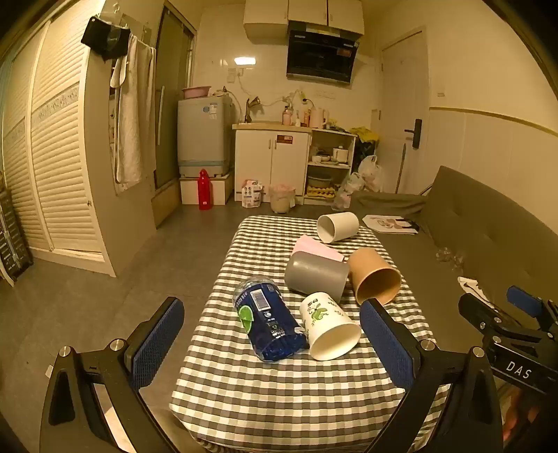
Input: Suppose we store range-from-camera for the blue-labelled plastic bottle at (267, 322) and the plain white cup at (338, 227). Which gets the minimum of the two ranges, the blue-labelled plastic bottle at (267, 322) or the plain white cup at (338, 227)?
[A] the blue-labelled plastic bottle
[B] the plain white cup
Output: [A]
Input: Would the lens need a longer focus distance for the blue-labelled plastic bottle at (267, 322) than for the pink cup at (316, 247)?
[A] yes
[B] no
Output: [B]
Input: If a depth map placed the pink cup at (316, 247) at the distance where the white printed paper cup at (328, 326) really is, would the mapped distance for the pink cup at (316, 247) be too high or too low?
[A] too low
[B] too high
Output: [A]
